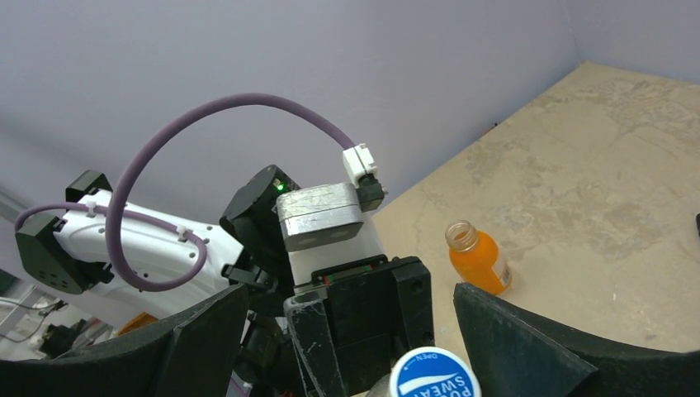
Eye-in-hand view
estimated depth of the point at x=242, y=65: 63 cm
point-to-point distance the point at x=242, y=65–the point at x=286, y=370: 52 cm
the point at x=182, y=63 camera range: 61 cm
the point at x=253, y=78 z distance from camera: 64 cm
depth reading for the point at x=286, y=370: 56 cm
